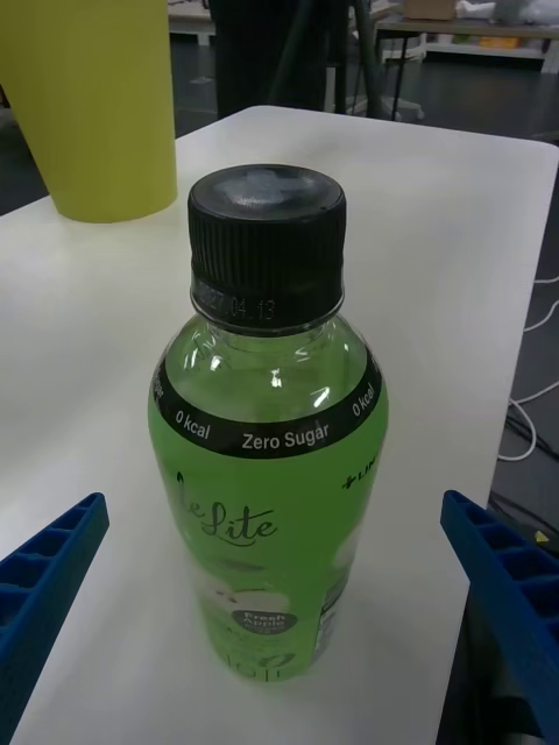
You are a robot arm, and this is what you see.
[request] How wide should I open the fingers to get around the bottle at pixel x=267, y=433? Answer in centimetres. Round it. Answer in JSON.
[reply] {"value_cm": 6}
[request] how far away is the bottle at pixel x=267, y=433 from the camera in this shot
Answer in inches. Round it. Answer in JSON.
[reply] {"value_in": 4}
